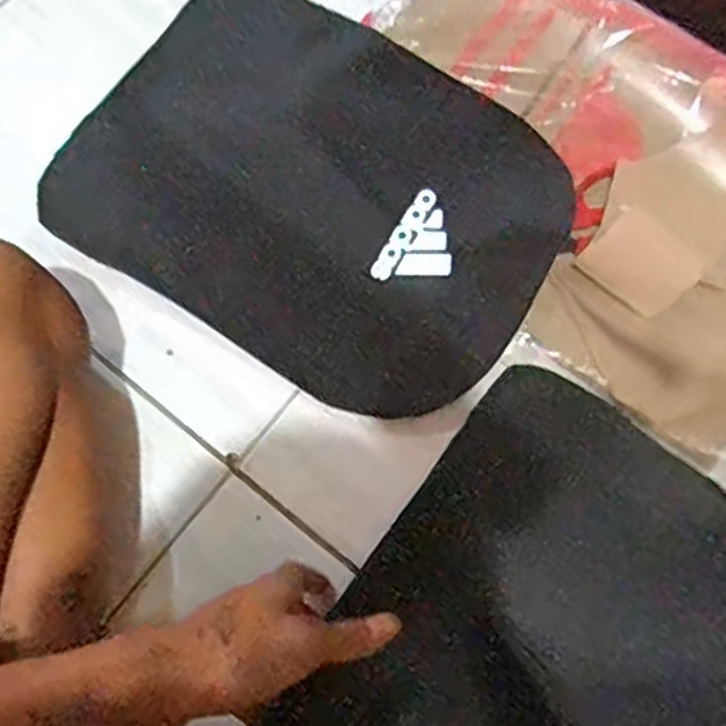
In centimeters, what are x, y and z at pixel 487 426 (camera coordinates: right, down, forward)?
(8.7, 4.4, 54.9)

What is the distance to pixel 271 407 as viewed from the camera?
54.9 cm

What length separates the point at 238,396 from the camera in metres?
0.550

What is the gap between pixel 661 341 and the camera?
1.866 feet

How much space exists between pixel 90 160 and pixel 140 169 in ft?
0.129

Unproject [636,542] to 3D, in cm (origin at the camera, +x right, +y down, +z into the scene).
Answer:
(18.2, 11.9, 53.0)

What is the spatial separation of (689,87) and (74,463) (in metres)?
0.534

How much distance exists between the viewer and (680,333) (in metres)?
0.571

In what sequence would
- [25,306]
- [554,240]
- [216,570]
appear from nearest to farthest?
[25,306], [216,570], [554,240]

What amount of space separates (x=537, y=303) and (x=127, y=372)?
0.300 m

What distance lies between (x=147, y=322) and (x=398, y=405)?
192 mm

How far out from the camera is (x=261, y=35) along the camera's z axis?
564mm

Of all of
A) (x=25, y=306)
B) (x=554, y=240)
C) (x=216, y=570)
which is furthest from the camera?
(x=554, y=240)

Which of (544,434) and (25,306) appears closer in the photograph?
(25,306)

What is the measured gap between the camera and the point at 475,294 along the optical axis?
0.559 m

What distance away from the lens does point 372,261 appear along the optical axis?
0.563m

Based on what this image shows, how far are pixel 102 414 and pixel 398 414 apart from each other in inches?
8.09

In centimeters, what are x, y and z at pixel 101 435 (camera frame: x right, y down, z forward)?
(-16.1, 4.5, 46.6)

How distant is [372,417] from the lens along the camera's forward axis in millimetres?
556

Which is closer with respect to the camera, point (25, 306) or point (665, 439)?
point (25, 306)

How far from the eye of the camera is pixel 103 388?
1.564ft

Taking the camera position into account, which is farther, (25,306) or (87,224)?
(87,224)

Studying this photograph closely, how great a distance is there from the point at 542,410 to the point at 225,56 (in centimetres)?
35.2
